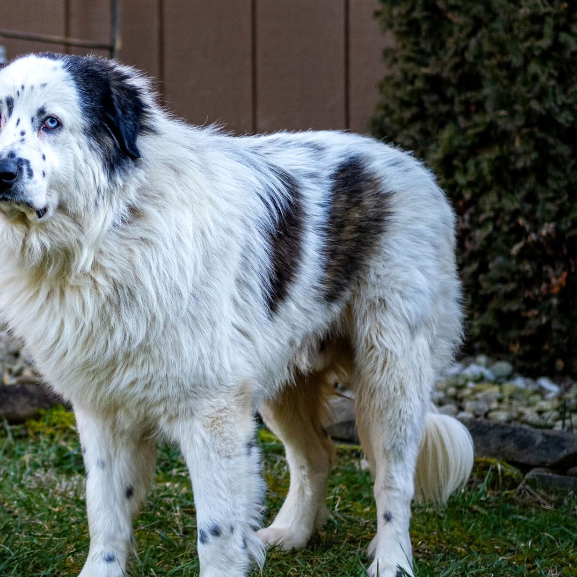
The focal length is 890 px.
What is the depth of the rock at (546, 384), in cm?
430.5
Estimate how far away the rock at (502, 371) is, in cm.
444.5
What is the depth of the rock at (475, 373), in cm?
443.0
